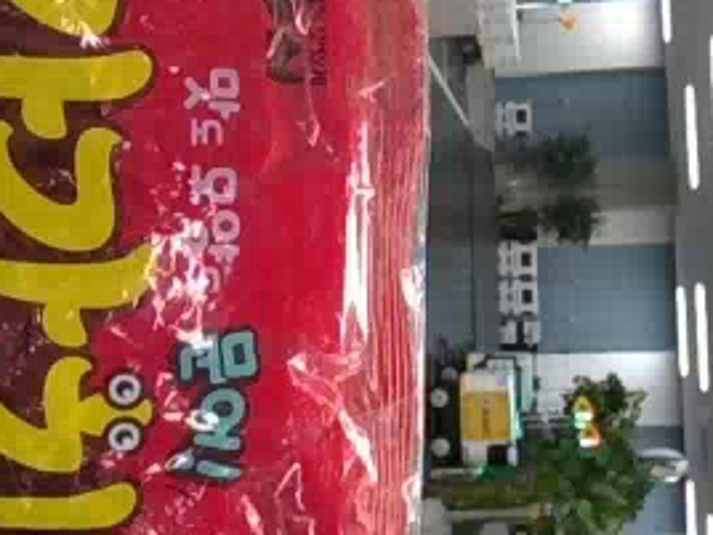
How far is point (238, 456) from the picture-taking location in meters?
0.20

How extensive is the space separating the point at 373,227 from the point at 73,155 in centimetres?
6.2

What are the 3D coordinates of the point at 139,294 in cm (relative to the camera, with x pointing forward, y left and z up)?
(19.8, 4.0, -0.5)

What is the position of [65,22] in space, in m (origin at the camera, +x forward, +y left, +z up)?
(0.197, 0.055, 0.046)

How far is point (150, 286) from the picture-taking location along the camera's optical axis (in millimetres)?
198

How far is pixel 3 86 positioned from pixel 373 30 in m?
0.07

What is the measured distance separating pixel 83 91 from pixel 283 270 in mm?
51

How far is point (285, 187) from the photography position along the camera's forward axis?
20.6cm

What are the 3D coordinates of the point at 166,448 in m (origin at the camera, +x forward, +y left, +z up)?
(0.200, 0.036, -0.034)

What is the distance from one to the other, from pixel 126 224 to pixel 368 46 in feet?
0.20

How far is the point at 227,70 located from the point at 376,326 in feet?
0.20

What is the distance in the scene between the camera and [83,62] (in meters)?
0.20

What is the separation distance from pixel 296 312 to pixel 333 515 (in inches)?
1.61

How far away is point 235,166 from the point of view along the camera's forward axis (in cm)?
20.3

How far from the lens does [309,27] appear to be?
8.25 inches

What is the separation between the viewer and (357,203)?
0.21 metres

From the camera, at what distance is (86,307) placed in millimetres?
195

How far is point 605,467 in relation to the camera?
6657 mm
